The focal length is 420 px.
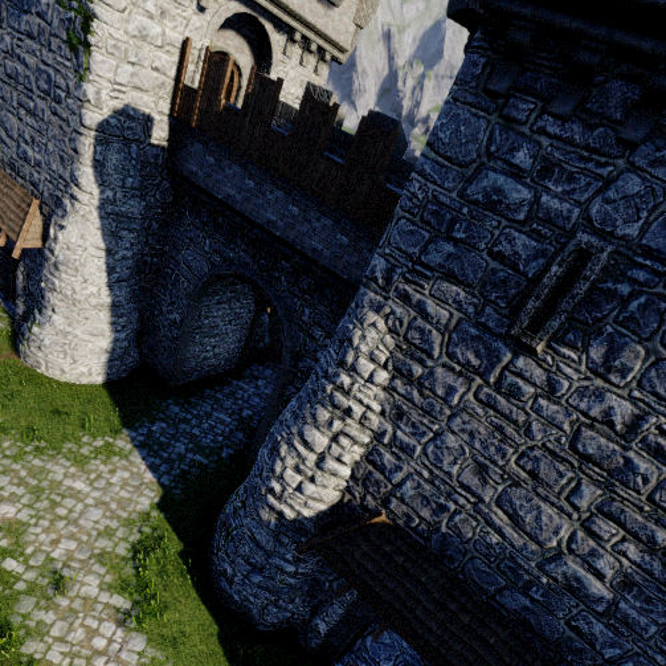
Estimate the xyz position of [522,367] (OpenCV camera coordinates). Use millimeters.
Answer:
(3212, 614, 7191)

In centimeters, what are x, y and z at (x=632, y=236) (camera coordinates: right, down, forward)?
(423, -134, 617)

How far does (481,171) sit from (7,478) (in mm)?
14509

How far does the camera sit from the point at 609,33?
5.72m

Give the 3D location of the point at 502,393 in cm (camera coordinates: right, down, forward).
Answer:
(299, 110, 743)

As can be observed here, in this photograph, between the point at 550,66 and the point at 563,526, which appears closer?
the point at 550,66

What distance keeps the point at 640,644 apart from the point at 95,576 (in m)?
12.0

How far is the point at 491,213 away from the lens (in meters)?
7.15

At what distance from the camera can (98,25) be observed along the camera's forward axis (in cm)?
1201

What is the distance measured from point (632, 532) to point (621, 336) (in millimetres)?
3196

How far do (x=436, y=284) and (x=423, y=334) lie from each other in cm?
96

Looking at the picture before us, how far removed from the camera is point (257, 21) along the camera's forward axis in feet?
51.2

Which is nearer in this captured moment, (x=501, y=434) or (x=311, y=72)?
(x=501, y=434)

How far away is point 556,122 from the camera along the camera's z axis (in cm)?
651

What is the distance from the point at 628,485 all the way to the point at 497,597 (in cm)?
348

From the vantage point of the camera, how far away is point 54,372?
15.9 metres

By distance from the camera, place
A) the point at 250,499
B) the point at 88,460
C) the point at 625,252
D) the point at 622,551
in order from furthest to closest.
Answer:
the point at 88,460 → the point at 250,499 → the point at 622,551 → the point at 625,252

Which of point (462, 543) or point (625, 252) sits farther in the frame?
point (462, 543)

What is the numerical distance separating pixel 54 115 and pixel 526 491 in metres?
16.6

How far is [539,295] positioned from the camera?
6.81 metres

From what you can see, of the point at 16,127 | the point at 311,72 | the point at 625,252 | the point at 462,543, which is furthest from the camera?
the point at 311,72

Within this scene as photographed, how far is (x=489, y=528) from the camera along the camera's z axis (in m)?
7.89

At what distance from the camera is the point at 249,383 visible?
68.0ft
